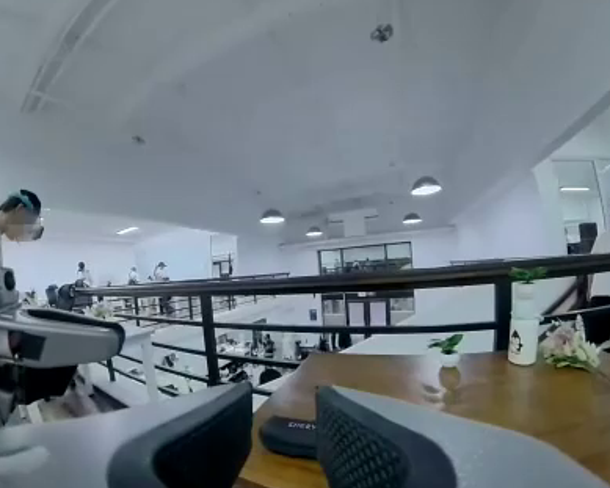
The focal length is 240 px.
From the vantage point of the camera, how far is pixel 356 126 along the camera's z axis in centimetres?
367.3

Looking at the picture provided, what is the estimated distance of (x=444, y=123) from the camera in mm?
3482

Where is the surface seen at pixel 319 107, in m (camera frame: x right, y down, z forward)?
(0.226, -1.985, 3.248)

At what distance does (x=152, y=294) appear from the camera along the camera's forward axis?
1.365 metres

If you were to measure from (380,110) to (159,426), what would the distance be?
4078mm

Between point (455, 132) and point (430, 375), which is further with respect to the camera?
point (455, 132)

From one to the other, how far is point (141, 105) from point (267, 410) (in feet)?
11.804

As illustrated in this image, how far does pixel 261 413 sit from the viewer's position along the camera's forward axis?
0.446m

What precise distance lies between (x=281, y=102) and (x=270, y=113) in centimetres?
24.3

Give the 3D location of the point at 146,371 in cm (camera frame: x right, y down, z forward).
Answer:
(-96.0, 76.0, 112.5)

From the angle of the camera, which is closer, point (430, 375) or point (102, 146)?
point (430, 375)

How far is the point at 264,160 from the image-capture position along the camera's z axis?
166.33 inches

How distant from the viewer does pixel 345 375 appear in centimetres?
62.8

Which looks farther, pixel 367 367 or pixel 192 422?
pixel 367 367

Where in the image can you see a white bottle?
[524, 335]

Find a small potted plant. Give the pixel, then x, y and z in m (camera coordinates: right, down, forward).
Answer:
(447, 355), at (0.428, 0.316, 0.600)

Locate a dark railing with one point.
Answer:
(408, 291)

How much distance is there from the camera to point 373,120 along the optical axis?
354.3cm

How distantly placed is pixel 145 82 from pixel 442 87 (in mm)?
3846

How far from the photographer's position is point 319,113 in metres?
3.367
